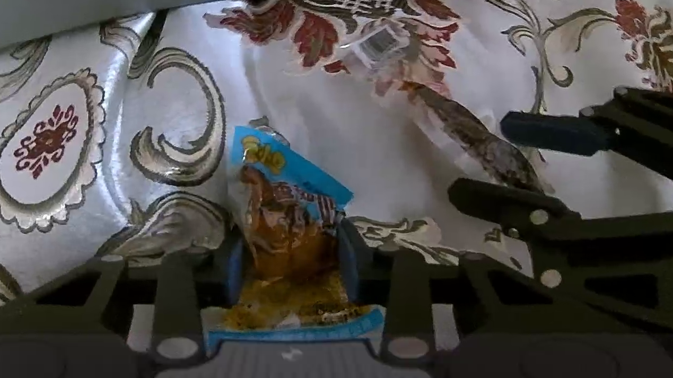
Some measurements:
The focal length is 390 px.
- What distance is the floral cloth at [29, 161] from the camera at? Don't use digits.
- thirteen centimetres
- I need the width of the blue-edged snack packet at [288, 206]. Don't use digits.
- four centimetres
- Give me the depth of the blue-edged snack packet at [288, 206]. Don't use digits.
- fourteen centimetres
